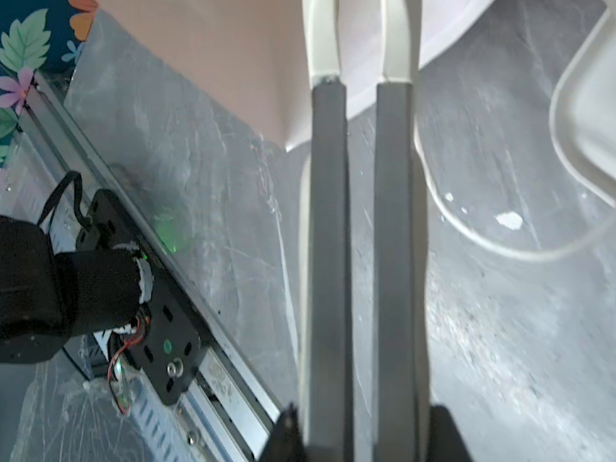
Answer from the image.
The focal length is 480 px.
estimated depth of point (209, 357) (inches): 16
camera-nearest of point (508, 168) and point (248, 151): point (508, 168)
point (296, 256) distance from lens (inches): 13
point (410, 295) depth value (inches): 3
